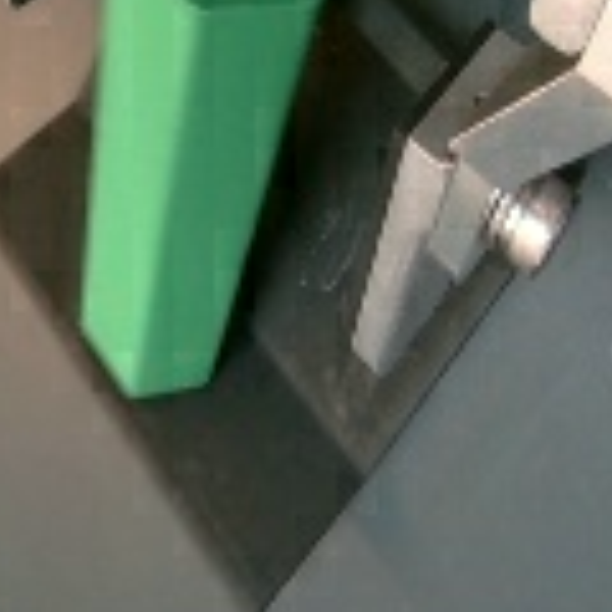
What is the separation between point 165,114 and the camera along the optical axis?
138mm

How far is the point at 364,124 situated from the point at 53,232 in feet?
0.289

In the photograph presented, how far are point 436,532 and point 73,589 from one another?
0.123 meters

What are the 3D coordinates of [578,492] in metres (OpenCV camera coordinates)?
(0.063, 0.033, 0.202)

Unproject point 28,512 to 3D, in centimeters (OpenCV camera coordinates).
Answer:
(-9.6, 5.4, 26.6)

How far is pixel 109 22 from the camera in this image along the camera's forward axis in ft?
0.456

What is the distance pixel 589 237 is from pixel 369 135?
0.173 feet

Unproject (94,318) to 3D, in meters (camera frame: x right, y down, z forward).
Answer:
(-0.054, 0.002, 0.198)

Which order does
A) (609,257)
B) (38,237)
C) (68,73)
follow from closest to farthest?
(609,257), (38,237), (68,73)

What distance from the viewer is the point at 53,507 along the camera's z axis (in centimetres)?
26.2

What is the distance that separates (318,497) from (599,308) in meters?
0.074

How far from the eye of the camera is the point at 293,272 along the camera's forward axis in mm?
215

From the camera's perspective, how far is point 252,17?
127 mm

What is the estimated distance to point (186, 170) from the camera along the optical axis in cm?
14.8

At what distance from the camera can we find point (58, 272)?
21.3cm

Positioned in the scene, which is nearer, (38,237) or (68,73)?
(38,237)

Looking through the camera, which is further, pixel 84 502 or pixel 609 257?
pixel 84 502

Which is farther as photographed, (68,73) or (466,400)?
(68,73)

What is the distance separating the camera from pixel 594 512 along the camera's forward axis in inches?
7.92

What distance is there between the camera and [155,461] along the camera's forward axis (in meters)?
0.201

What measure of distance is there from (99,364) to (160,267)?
0.050 metres

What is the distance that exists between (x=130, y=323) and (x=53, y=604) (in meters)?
0.120

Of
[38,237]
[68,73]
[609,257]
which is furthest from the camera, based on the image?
[68,73]
